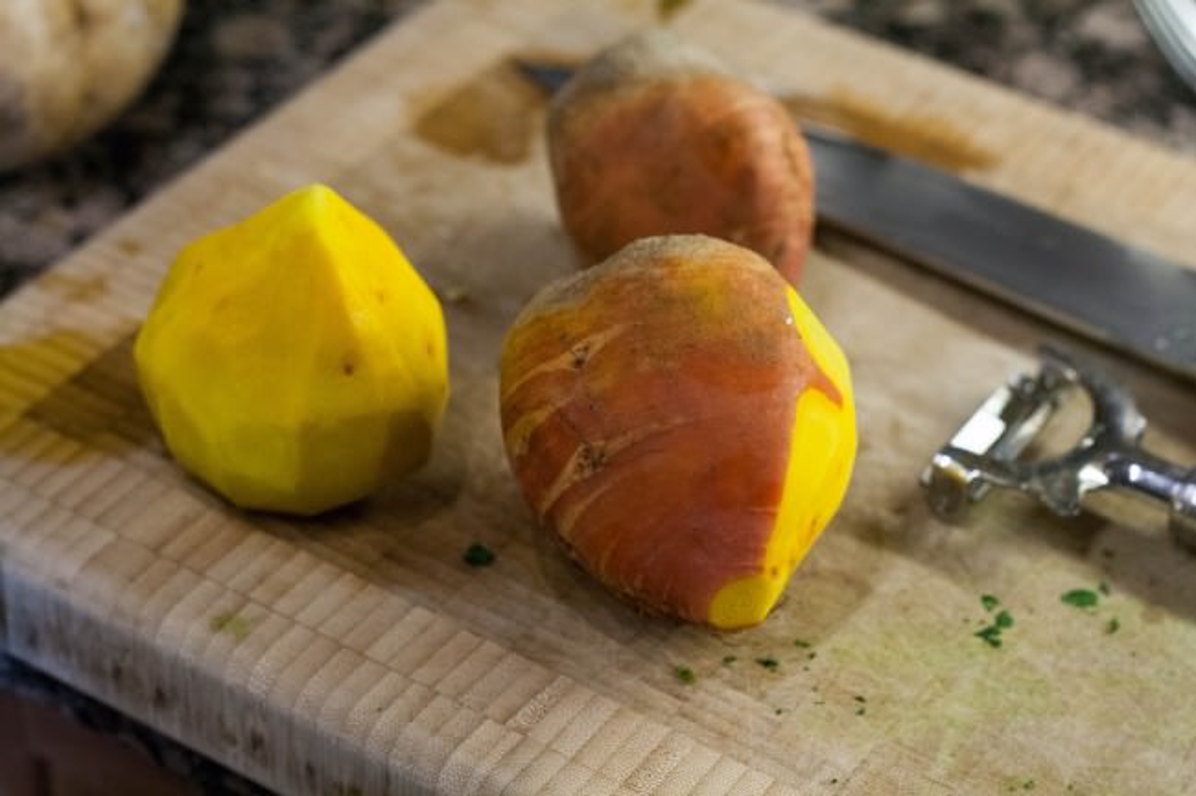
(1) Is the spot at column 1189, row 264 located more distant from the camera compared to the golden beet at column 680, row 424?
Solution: yes
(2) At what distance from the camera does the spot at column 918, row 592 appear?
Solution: The spot at column 918, row 592 sits about 0.661 m away.
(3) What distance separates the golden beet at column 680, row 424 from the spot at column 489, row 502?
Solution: They're about 0.078 m apart.
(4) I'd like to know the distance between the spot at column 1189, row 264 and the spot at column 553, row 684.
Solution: It's about 0.223 m.
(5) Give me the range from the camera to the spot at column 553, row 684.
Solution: The spot at column 553, row 684 sits about 0.630 m away.
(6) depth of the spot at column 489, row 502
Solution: Estimated at 0.676 m.
